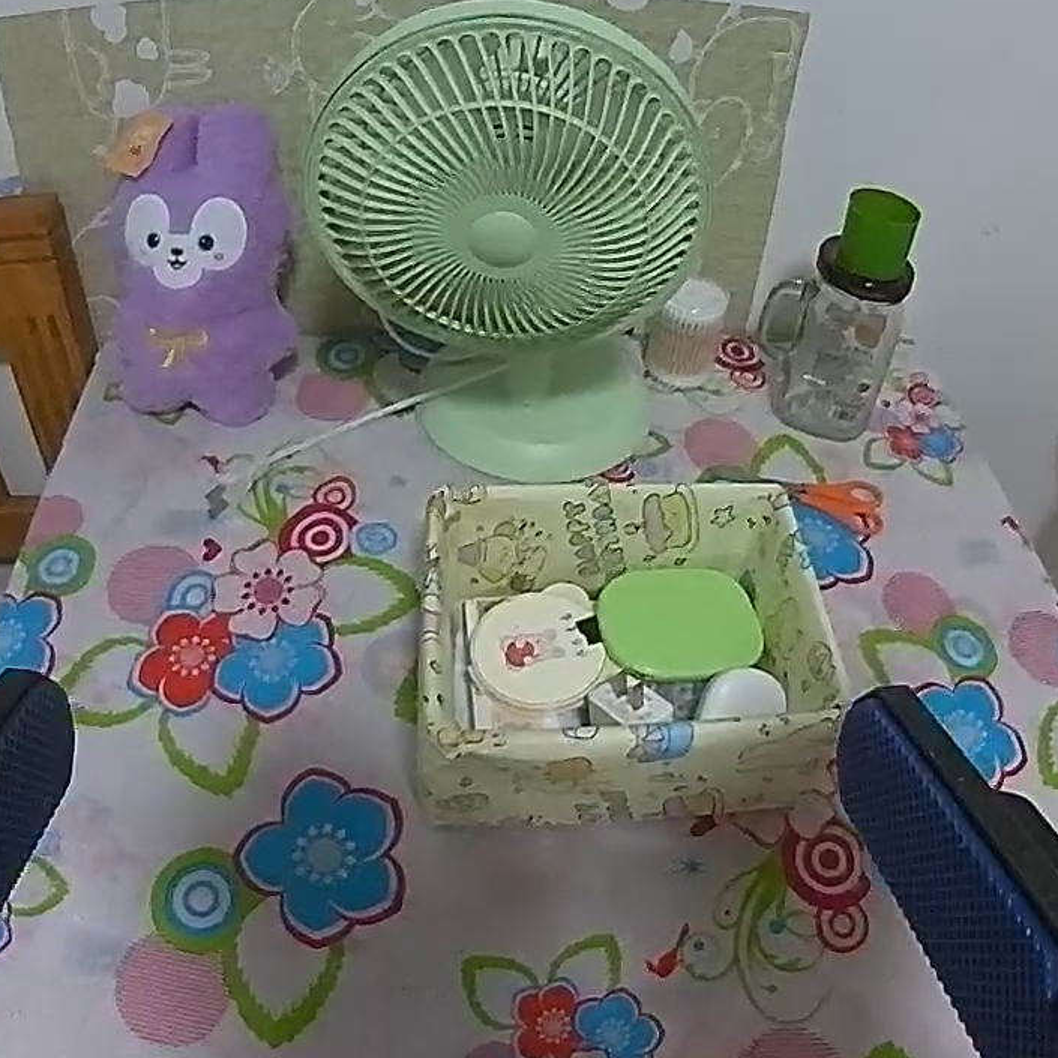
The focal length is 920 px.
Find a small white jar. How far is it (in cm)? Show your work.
Position in the image: (692, 332)
Endpoints: (667, 384), (704, 279)
Apparent size = sqrt((704 - 667)**2 + (384 - 279)**2) = 111 px
Physical size ~ 8.6 cm
Distance from the camera = focal length * physical size / apparent size = 920 * 8.6 / 111 = 71.3 cm
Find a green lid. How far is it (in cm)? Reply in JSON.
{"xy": [677, 622], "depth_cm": 47.6}
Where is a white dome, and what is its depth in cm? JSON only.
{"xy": [742, 695], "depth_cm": 43.2}
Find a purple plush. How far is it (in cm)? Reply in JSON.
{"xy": [198, 266], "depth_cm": 60.7}
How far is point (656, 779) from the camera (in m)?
0.392
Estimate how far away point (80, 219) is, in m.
0.676
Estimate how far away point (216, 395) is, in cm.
65.2
